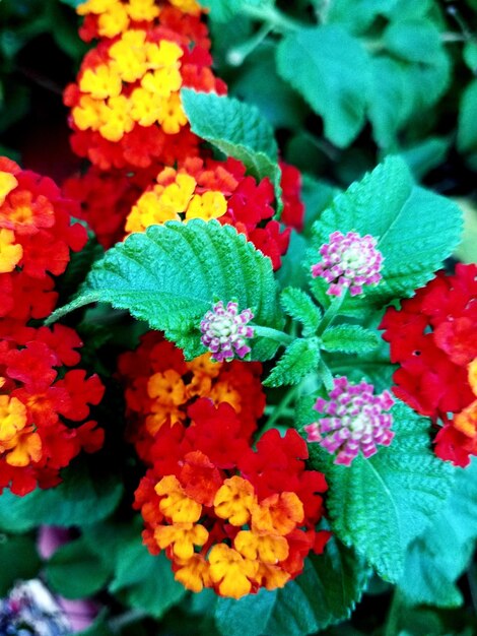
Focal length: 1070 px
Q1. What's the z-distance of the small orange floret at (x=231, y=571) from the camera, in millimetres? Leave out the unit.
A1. 180

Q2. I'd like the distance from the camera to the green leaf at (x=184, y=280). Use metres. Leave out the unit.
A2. 0.193

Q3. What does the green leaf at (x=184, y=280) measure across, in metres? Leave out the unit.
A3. 0.024

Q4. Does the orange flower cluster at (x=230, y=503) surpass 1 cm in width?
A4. Yes

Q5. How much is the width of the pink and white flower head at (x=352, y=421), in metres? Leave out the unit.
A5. 0.015

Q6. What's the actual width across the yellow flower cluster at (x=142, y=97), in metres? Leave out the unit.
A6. 0.030

